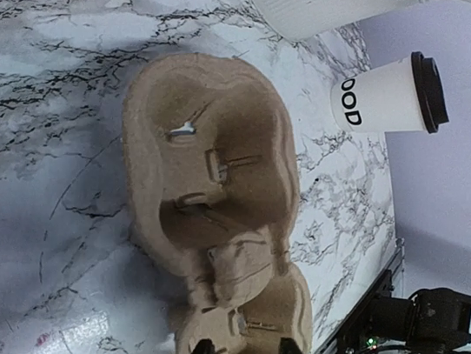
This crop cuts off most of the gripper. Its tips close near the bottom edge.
Question: Tell me how far the end effector's fingertips are from the carrier located at (212,183). Measure in cm. Answer in JSON.
Answer: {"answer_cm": 10.9}

Question: Checking: how far is the coffee located at (386,95) from my camera right now in cm? Answer in JSON.
Answer: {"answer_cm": 25.9}

Question: Give the horizontal offset in the image from the fingertips to the glossy black plastic lid located at (427,89). Measure in cm. Answer in JSON. Use signs: + is right.
Answer: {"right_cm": 17.4}

Question: Find the gripper-frame vertical offset from the pointing axis to the glossy black plastic lid located at (427,89). Measure in cm. Answer in JSON. Use signs: + is down.
Answer: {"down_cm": -8.6}

